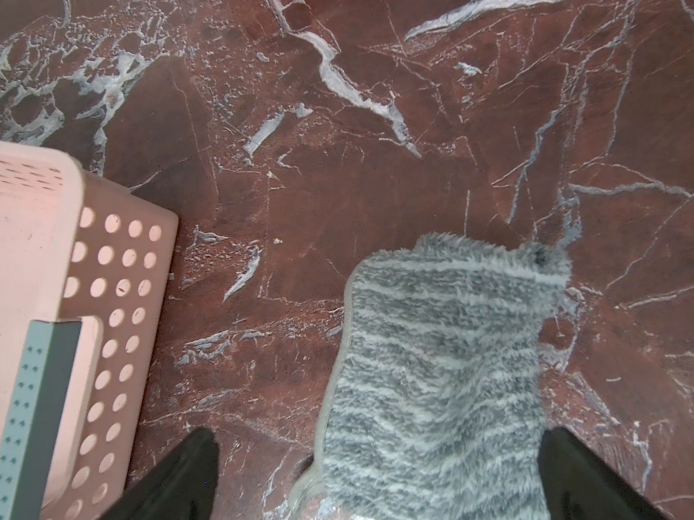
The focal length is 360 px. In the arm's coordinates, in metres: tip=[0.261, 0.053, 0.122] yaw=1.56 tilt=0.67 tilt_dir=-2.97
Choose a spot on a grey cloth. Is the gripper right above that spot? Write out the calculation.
Grey cloth: pixel (441, 370)
Going straight down, the gripper lands at: (401, 388)
Offset right in the picture ≈ 0.018 m
Offset up in the picture ≈ 0.010 m
Picture right, in the arm's axes = (cos(yaw), sin(yaw)) = (cos(1.56), sin(1.56)) = (0.011, 1.000)
Picture up, in the arm's axes = (-sin(yaw), cos(yaw)) = (-1.000, 0.011)
Move = offset right * picture right + offset up * picture up = 0.018 * (0.011, 1.000) + 0.010 * (-1.000, 0.011) = (-0.010, 0.018) m
New position = tip + move = (0.261, 0.053) + (-0.010, 0.018) = (0.251, 0.071) m
Length of the move = sqrt((-0.010)^2 + 0.018^2) = 0.021 m
Lined up (within 0.02 m)? 0.021 >= 0.02, so no
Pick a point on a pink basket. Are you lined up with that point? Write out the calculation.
Pink basket: pixel (116, 312)
Going straight down, the gripper lands at: (401, 388)
Offset right in the picture ≈ -0.145 m
Offset up in the picture ≈ 0.030 m
Picture right, in the arm's axes = (cos(yaw), sin(yaw)) = (cos(1.56), sin(1.56)) = (0.011, 1.000)
Picture up, in the arm's axes = (-sin(yaw), cos(yaw)) = (-1.000, 0.011)
Move = offset right * picture right + offset up * picture up = -0.145 * (0.011, 1.000) + 0.030 * (-1.000, 0.011) = (-0.032, -0.145) m
New position = tip + move = (0.261, 0.053) + (-0.032, -0.145) = (0.229, -0.092) m
Length of the move = sqrt((-0.032)^2 + (-0.145)^2) = 0.148 m
Lined up (within 0.02 m)? 0.148 >= 0.02, so no
